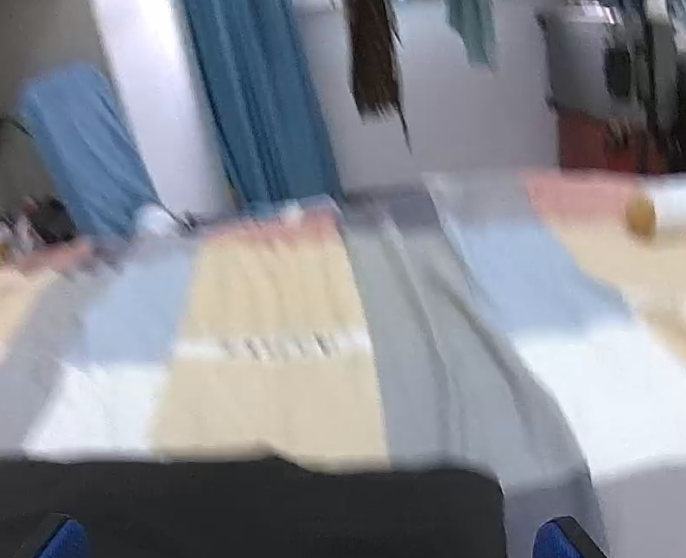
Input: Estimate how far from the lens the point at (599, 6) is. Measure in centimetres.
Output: 149.1 cm
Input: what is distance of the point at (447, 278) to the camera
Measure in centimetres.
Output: 60.2 cm
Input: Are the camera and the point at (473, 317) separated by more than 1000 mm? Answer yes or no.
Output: no
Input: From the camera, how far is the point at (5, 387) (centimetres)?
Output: 57.0 cm
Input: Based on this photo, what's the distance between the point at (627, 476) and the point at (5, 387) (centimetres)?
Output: 68.7 cm
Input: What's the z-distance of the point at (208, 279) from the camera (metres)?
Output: 0.714 m
